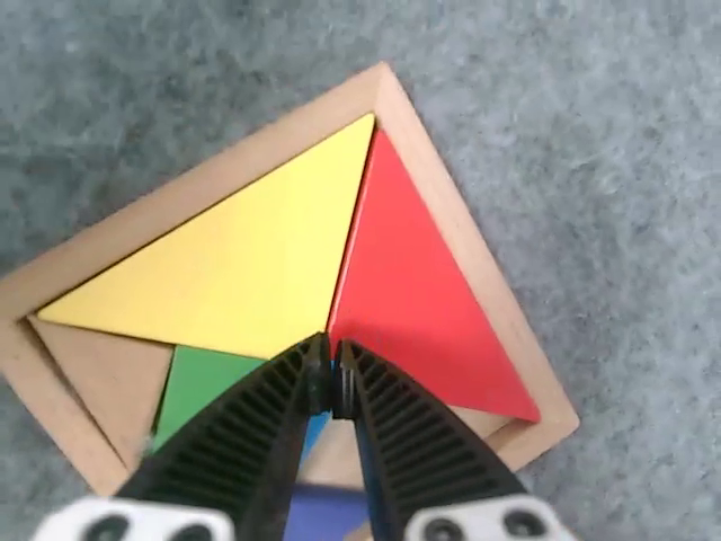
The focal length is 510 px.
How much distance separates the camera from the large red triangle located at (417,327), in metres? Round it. I'd say 0.14 metres.
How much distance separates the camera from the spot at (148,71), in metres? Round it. I'd say 0.13 metres.
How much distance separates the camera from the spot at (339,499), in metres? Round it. I'd say 0.15 metres.
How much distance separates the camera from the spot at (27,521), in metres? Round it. I'd say 0.14 metres.
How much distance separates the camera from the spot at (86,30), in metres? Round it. I'd say 0.13 metres.
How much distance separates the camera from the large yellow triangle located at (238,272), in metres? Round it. I'd say 0.13 metres.
